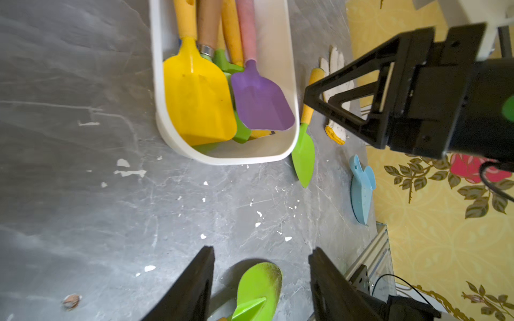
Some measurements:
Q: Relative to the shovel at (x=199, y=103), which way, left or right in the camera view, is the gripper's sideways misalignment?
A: Right.
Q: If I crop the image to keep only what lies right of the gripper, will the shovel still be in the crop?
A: No.
